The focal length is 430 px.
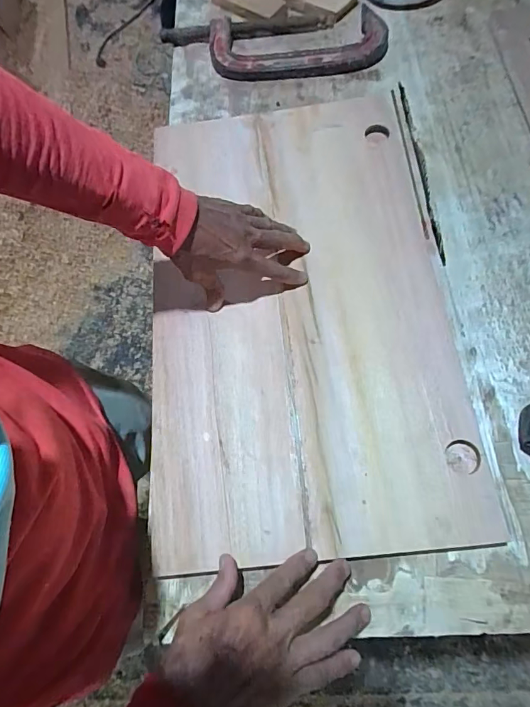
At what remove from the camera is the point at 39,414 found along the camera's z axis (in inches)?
13.81

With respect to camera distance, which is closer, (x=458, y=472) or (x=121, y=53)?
(x=458, y=472)

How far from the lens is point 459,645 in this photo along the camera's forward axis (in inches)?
42.19

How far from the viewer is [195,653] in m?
0.327

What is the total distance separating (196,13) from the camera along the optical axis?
81.7cm

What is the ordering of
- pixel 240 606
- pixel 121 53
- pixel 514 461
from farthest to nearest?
pixel 121 53 > pixel 514 461 > pixel 240 606

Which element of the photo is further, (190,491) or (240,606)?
(190,491)

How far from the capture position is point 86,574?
0.367 meters

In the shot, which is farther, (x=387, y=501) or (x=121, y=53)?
(x=121, y=53)

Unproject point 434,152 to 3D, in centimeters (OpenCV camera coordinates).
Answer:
(24.1, -28.5, 60.9)

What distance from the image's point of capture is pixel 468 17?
675mm

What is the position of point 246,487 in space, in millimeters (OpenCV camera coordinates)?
(-19, 140, 447)

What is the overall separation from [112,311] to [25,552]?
138.7 cm

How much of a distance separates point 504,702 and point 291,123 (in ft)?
4.430

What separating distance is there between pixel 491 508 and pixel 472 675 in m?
0.941

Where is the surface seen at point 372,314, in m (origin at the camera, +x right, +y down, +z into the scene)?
(0.127, -0.046, 0.505)

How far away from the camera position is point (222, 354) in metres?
0.503

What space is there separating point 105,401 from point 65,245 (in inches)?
53.22

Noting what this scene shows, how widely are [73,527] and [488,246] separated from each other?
55.0 cm

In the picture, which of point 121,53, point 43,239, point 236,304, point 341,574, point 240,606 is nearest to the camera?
point 240,606

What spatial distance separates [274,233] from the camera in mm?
503

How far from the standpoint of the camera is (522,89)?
618 millimetres

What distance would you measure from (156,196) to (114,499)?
0.300 m
